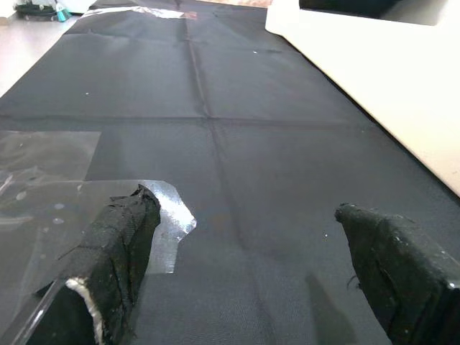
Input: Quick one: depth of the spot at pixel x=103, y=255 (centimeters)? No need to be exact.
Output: 6 cm.
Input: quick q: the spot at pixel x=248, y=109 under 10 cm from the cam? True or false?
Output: False.
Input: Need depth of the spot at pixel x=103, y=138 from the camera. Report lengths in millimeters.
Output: 205 mm.
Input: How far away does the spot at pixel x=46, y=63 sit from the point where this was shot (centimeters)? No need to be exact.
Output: 28 cm.
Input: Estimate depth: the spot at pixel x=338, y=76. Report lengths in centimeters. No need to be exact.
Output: 35 cm.
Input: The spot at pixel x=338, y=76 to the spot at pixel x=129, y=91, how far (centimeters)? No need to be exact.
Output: 24 cm.
